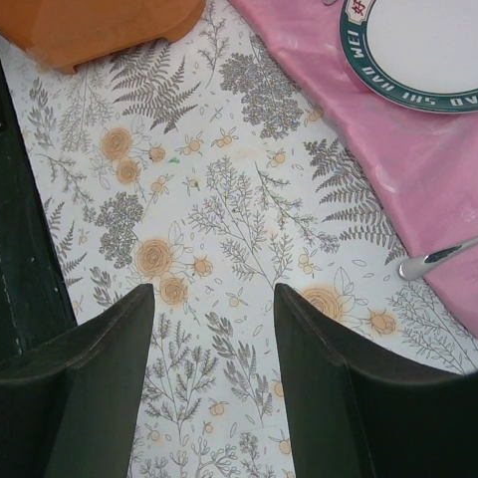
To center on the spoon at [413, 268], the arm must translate right.
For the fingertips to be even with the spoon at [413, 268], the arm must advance 11.6 centimeters.
